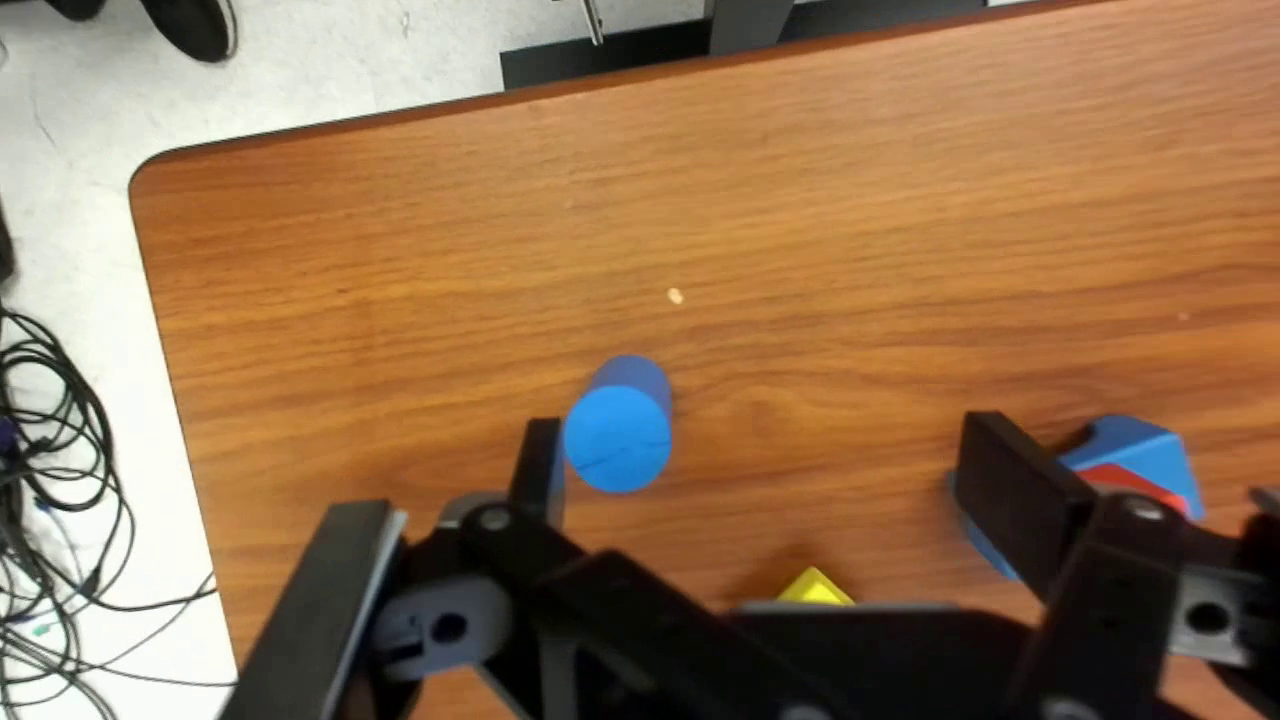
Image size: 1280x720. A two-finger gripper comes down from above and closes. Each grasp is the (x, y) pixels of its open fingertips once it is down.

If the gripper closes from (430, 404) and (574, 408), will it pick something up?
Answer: No

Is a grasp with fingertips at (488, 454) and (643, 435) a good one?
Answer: No

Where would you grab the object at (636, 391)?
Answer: [[558, 414], [705, 412]]

